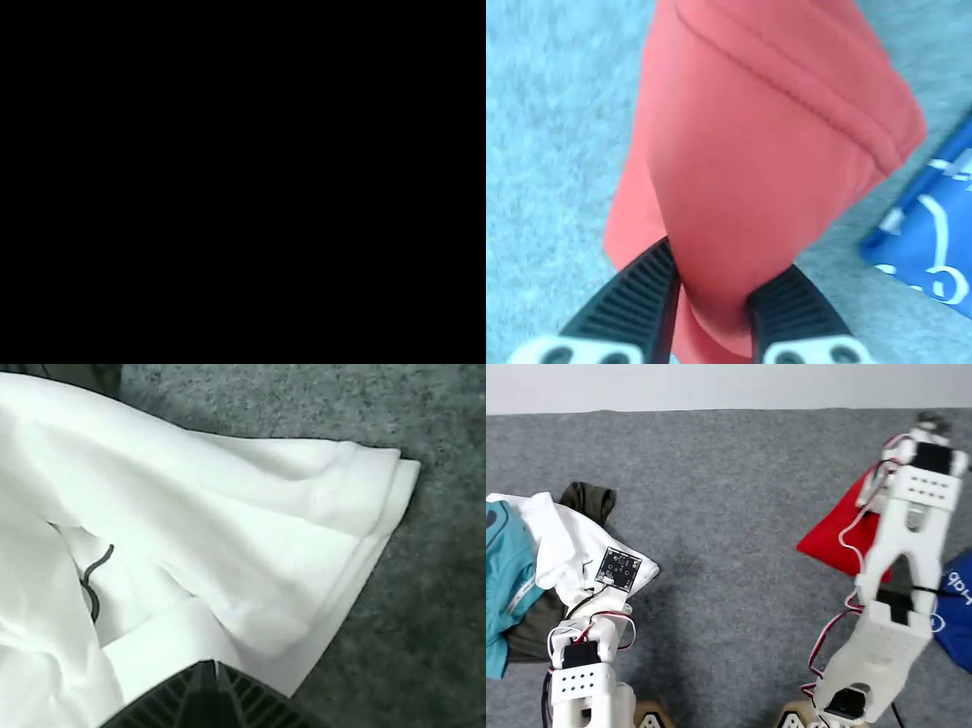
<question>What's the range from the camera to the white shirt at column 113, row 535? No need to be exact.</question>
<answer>159 millimetres.</answer>
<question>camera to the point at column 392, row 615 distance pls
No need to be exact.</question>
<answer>152 millimetres.</answer>
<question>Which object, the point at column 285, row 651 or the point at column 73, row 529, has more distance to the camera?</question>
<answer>The point at column 73, row 529.</answer>
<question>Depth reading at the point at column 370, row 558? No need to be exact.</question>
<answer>156 millimetres.</answer>
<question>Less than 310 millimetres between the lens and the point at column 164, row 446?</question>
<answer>Yes.</answer>
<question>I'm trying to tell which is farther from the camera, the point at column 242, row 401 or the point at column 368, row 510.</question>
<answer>The point at column 242, row 401.</answer>
